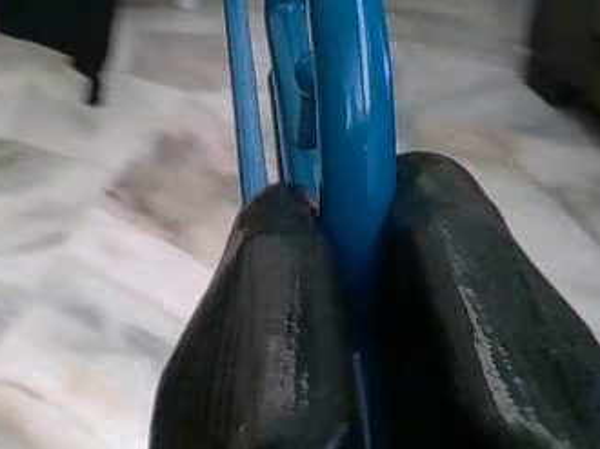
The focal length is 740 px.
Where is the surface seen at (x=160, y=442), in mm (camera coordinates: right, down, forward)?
(-12, 19, 64)

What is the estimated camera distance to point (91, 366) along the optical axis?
3.177 feet

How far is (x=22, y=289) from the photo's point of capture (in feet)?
3.420

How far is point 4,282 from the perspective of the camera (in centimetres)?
104.6

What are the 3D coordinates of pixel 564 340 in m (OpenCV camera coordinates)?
(0.022, 0.010, 0.064)

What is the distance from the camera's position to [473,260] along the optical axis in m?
0.069

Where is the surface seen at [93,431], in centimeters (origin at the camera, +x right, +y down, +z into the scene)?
(-25.8, 25.8, 90.2)

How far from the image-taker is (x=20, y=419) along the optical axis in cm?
89.6

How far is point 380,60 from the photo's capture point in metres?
0.083

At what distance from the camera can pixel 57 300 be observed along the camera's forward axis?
103.9cm

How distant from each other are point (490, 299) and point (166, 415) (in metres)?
0.030

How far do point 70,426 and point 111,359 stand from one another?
113 millimetres

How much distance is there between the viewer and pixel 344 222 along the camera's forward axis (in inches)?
3.14

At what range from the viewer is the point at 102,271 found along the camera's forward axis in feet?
3.593
